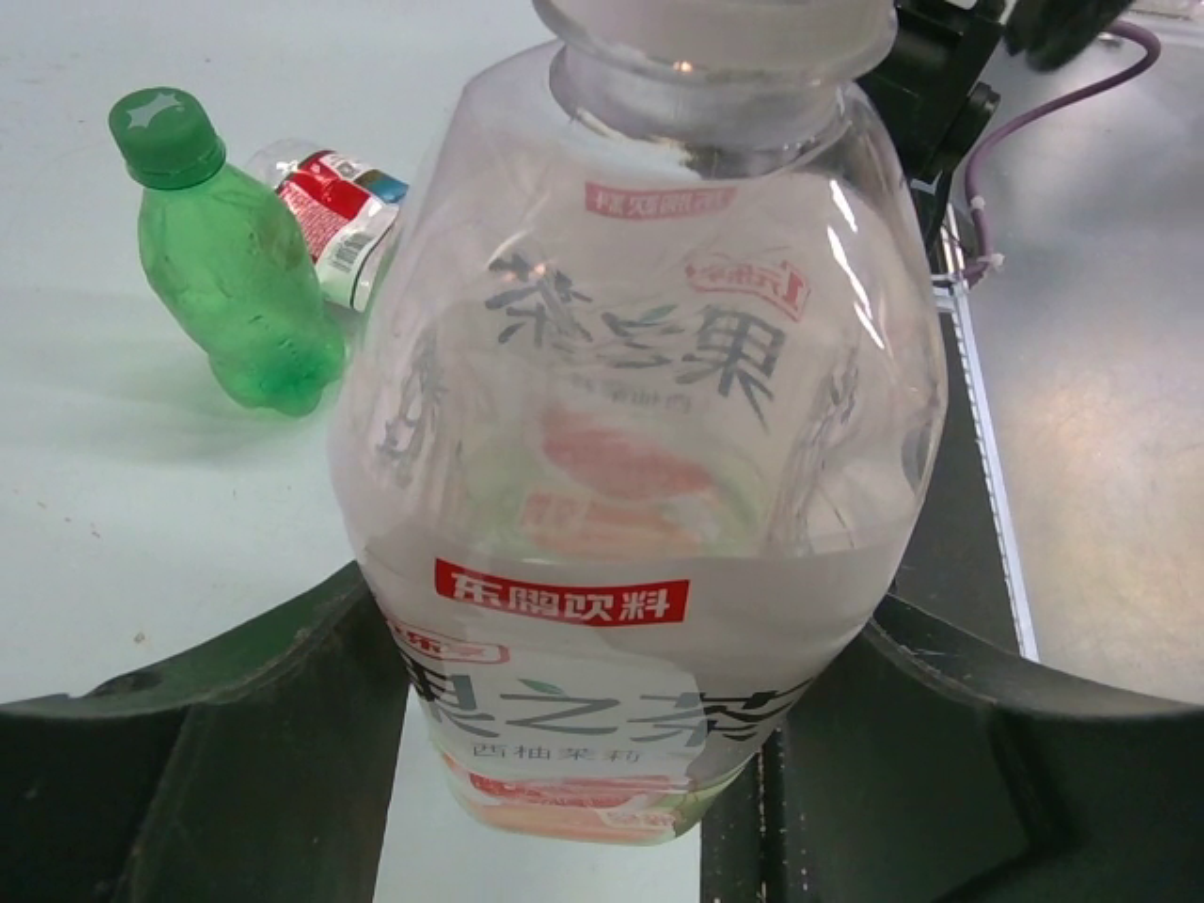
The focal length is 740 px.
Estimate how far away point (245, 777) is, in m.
0.073
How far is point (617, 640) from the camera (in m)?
0.088
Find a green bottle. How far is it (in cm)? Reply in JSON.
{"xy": [222, 253], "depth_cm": 27.3}
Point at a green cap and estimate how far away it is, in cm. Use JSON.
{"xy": [164, 136], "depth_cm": 24.0}
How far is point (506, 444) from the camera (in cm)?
8.4
